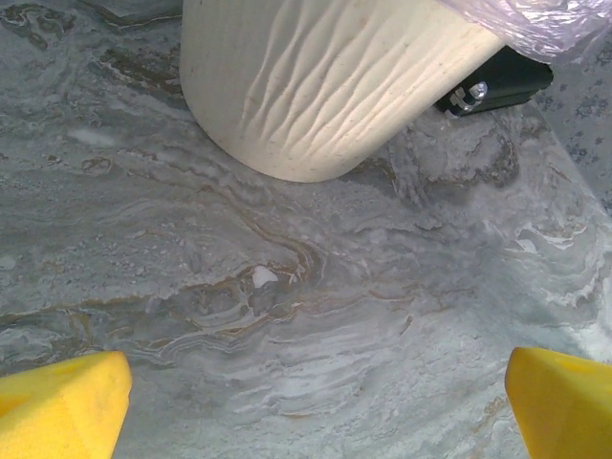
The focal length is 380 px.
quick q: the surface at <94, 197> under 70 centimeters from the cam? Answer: Yes.
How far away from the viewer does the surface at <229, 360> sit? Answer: 28.5 centimeters.
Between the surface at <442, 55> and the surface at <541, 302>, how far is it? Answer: 36.6 centimeters.
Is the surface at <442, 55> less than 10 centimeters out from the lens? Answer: No.
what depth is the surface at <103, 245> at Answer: 27.8 centimeters.
